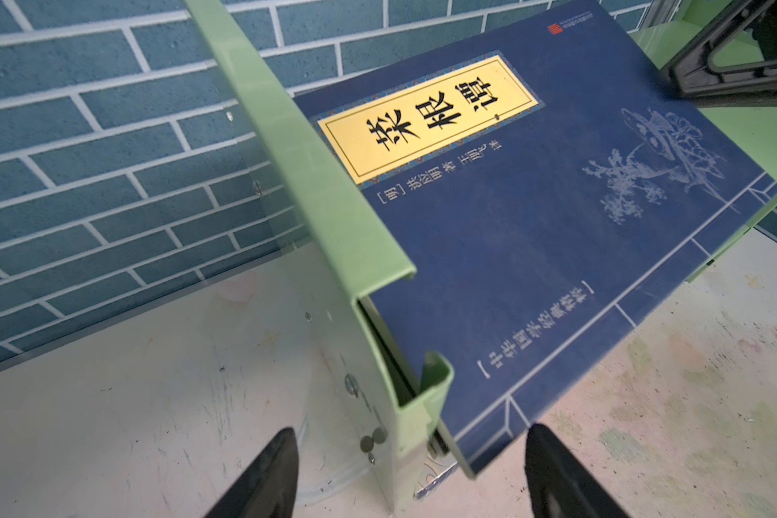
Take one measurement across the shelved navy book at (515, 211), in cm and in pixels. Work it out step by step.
True size ≈ 13.2 cm
Edge pixels: (382, 68), (628, 332)
Size in the image = √((628 - 382)² + (332 - 68)²) = 361 px
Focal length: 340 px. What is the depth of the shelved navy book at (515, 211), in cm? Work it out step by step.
Depth = focal length · true size / size in the image = 340 · 13.2 / 361 = 12.4 cm
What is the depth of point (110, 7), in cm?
27.6
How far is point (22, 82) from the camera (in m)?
0.277
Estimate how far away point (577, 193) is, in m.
0.132
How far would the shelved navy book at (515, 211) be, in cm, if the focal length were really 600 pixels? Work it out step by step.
Depth = focal length · true size / size in the image = 600 · 13.2 / 361 = 21.9 cm
